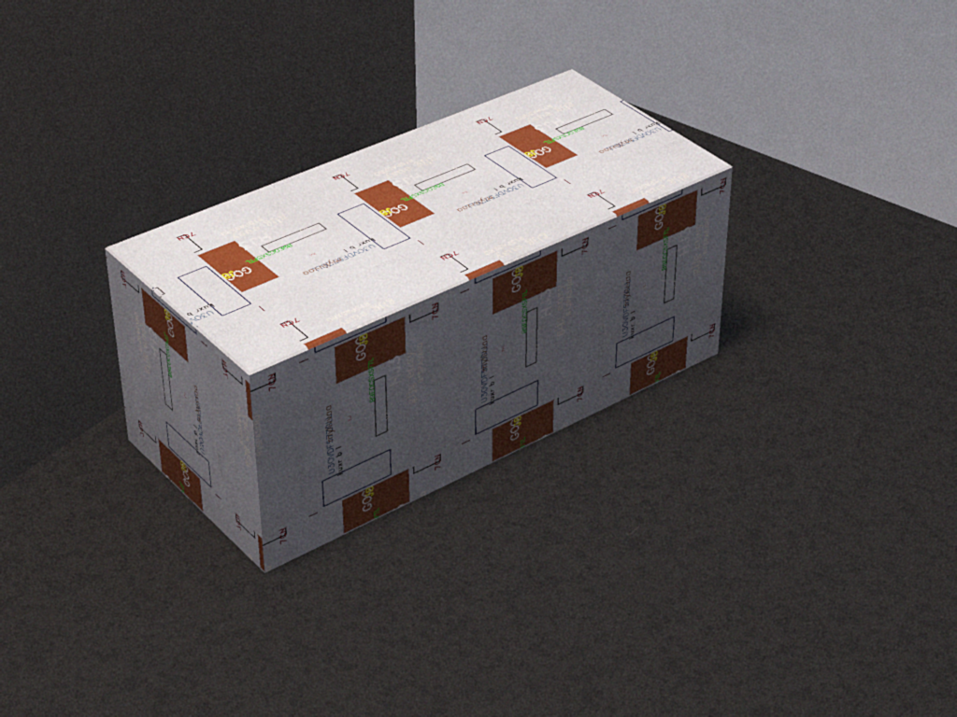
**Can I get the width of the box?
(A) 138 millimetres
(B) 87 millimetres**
A

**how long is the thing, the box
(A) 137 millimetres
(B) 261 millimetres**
B

